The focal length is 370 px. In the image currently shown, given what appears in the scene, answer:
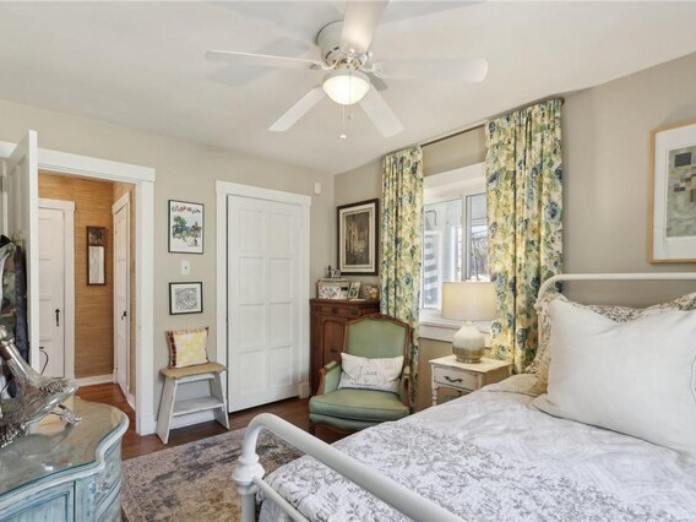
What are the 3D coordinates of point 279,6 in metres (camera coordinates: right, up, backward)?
(-0.28, 1.06, -1.56)

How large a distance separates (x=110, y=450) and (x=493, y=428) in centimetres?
138

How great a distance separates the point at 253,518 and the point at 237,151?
308 centimetres

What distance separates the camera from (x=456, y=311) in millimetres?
2529

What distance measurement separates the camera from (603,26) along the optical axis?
1715mm

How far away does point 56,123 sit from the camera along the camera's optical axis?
2632 millimetres

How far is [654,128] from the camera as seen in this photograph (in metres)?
2.08

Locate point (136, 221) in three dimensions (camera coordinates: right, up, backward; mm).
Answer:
(-1723, 325, -3037)

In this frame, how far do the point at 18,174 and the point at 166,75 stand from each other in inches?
39.1

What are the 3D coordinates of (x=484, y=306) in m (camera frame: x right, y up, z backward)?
(0.90, -0.30, -2.48)

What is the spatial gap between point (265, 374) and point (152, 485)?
151 centimetres

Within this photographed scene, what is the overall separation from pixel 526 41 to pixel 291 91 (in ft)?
4.27

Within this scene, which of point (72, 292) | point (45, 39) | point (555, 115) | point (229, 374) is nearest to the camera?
point (45, 39)

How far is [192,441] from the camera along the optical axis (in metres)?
2.90

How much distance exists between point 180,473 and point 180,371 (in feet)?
2.58

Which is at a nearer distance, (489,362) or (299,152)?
(489,362)

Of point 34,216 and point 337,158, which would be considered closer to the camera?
point 34,216

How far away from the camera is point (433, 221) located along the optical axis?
3.43m

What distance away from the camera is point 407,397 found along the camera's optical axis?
2.86 metres

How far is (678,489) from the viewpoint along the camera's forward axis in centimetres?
108

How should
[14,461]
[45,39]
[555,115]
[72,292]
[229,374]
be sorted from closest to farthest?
[14,461] → [45,39] → [555,115] → [229,374] → [72,292]

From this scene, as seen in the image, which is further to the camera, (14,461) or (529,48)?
(529,48)

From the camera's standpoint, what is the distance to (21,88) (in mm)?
2292
